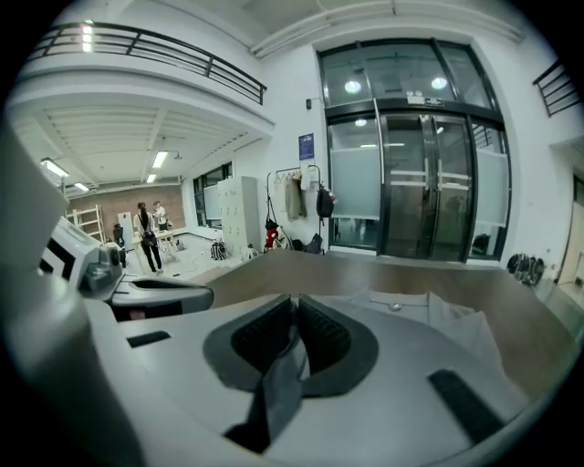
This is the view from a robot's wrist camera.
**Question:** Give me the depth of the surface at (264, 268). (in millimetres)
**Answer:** 522 mm

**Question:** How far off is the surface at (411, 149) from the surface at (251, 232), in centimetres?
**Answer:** 329.9 cm

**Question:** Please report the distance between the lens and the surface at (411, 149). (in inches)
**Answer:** 61.6 in

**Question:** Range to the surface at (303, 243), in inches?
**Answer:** 101.7 in

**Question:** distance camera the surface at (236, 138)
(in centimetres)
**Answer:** 278.4 cm

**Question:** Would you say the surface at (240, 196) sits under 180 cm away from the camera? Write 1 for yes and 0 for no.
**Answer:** 0

